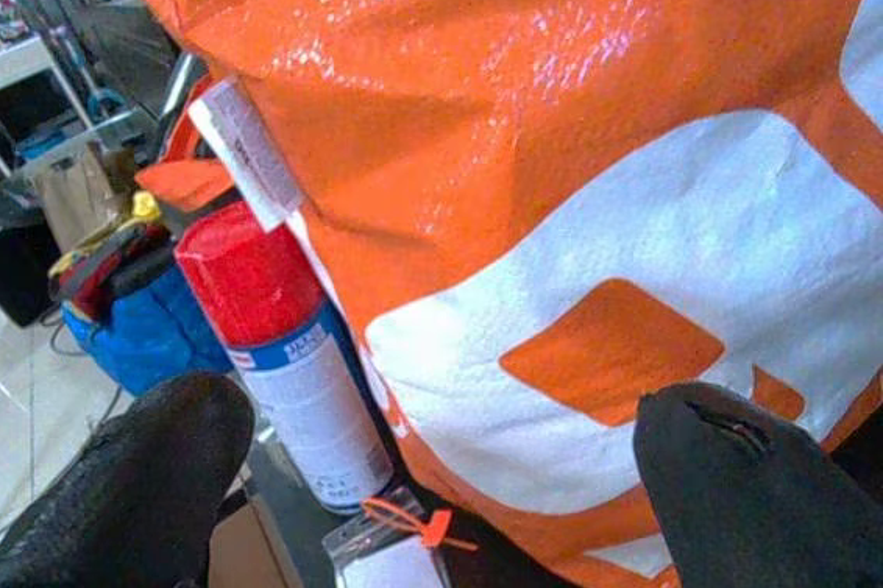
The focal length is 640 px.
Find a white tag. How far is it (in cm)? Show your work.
Pixel: (225, 117)
Endpoints: (207, 89), (289, 215)
Span in the image = sqrt((289 - 207)^2 + (215 - 89)^2) = 150 px
Physical span ≈ 4.1 cm
Distance = focal length * physical span / span in the image = 640 * 4.1 / 150 = 17.5 cm
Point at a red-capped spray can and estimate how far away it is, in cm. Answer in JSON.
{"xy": [267, 308], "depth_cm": 26.7}
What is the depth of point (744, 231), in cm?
19.8
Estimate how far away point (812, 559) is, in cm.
6.3
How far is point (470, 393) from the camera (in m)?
0.219
